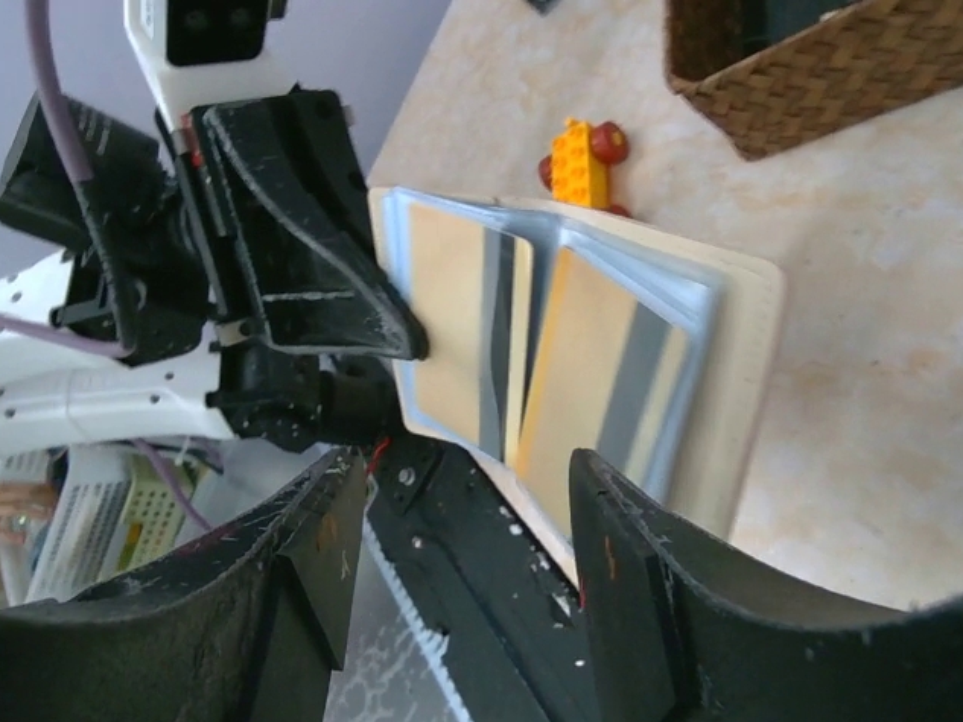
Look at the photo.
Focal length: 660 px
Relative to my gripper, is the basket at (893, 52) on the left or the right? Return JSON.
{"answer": "right"}
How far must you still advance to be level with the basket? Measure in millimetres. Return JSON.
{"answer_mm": 206}
